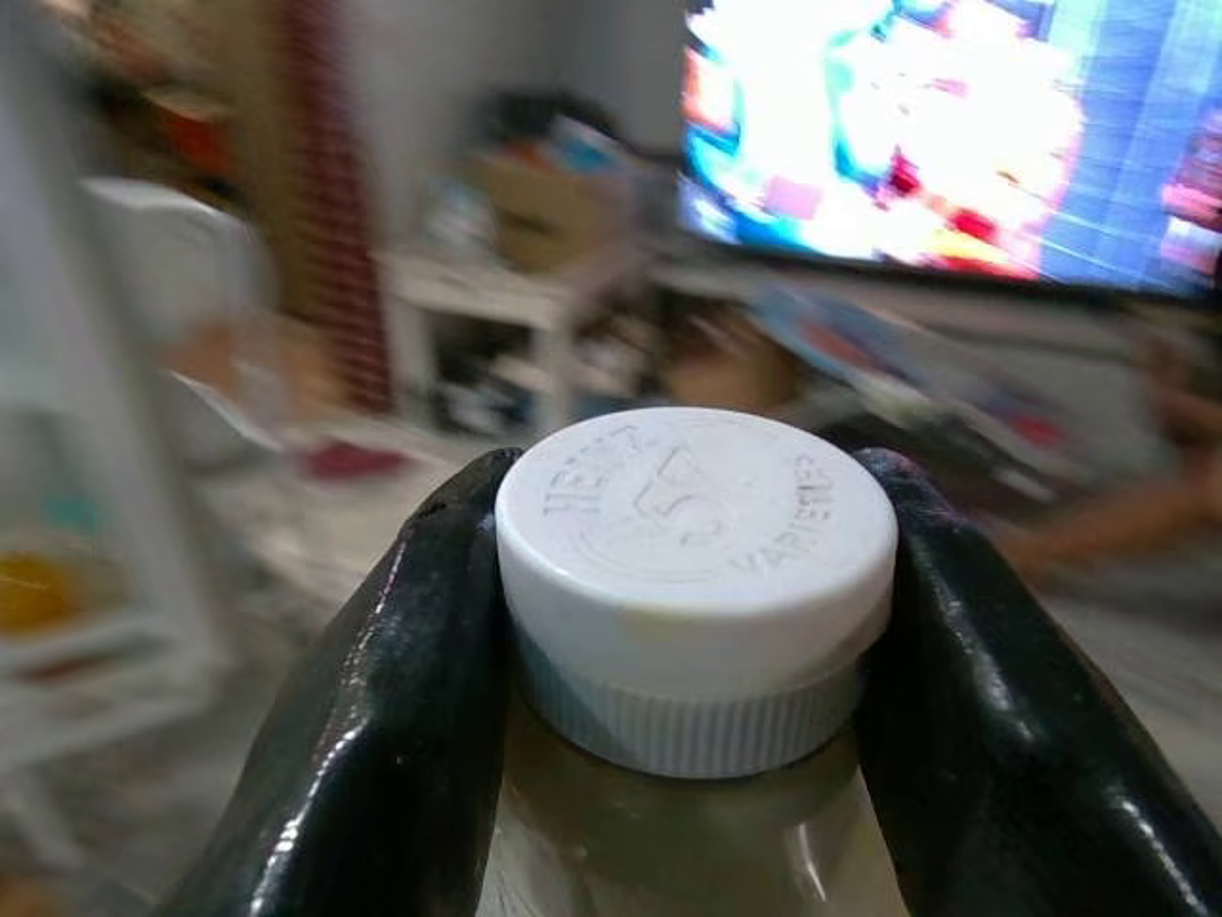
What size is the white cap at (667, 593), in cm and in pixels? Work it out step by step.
True size: about 3.3 cm
Edges: (506, 593), (888, 593)
Size in the image = 888 - 506 = 382 px
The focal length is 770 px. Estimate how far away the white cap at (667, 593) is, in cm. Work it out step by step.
Depth = focal length * true size / size in the image = 770 * 3.3 / 382 = 6.7 cm
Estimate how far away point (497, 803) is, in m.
0.07
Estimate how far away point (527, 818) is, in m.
0.07
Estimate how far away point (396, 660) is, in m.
0.06
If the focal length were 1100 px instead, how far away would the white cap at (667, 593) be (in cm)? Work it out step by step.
Depth = focal length * true size / size in the image = 1100 * 3.3 / 382 = 9.5 cm
